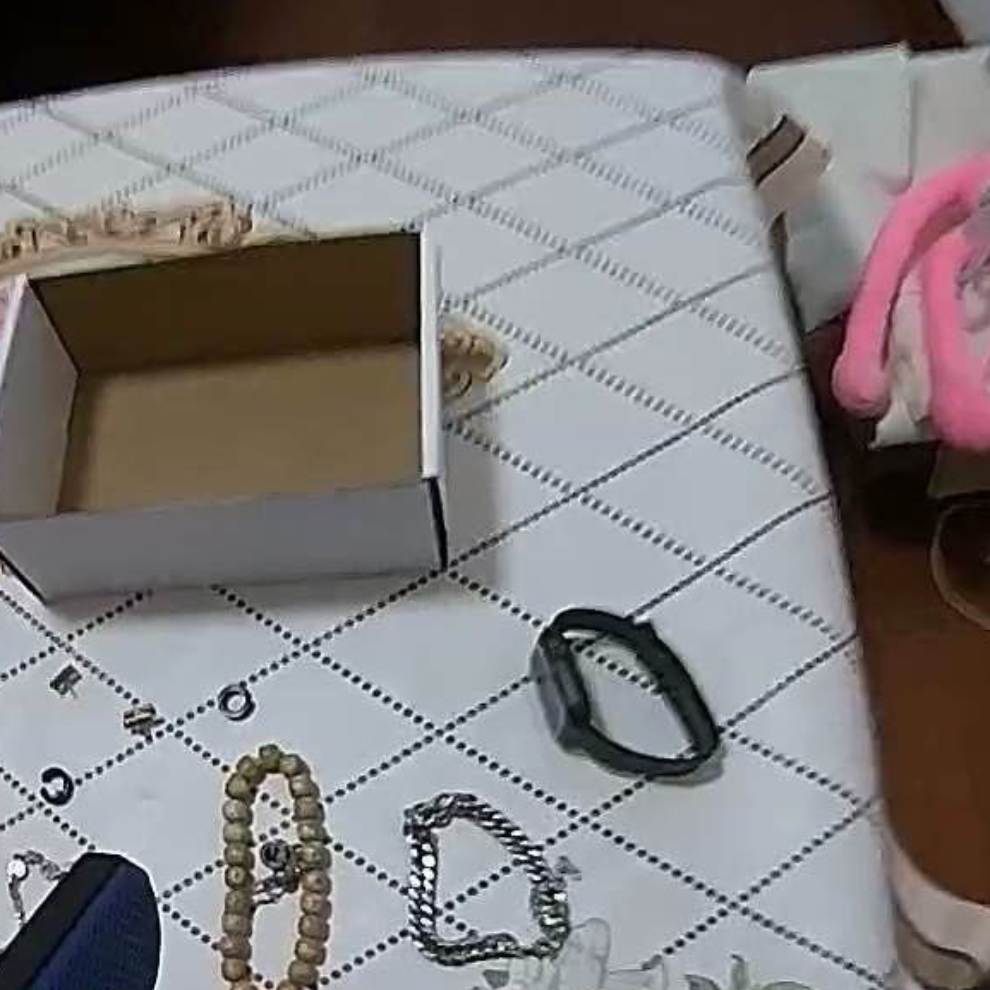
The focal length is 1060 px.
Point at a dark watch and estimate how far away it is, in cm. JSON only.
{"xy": [556, 661], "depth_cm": 36.8}
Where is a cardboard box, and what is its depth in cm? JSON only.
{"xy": [203, 421], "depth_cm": 43.6}
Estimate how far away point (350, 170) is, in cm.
50.9
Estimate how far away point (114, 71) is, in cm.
117.2
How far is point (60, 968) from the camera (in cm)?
8.4
